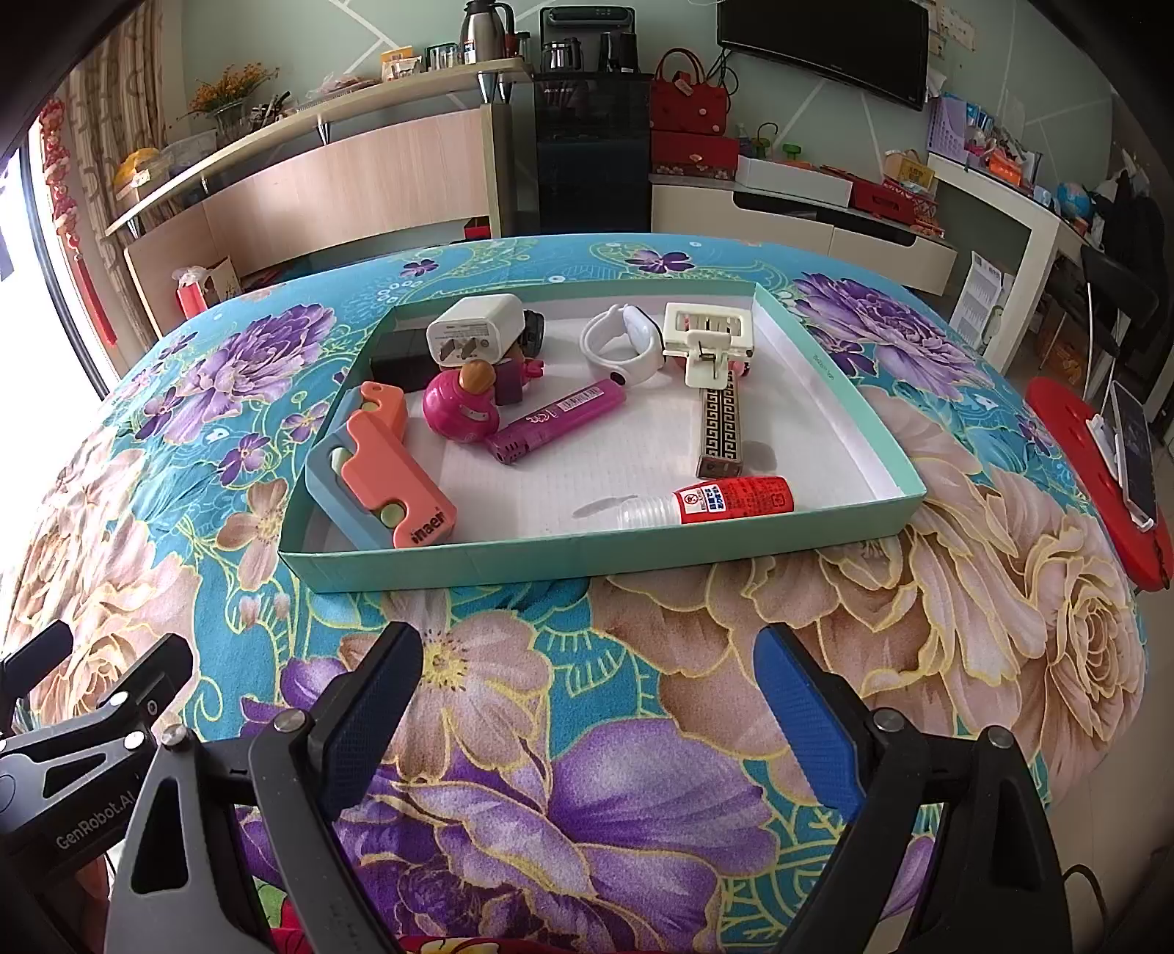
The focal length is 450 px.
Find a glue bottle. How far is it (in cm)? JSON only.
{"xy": [727, 503], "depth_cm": 17.9}
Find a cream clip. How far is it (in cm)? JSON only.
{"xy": [709, 335], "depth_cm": 21.3}
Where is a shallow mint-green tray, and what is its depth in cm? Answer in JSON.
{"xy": [514, 562], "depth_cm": 16.9}
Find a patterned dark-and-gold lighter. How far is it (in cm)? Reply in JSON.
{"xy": [720, 434], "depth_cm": 21.1}
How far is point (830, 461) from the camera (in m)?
0.222
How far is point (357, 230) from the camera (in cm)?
123.6
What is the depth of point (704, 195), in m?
1.110
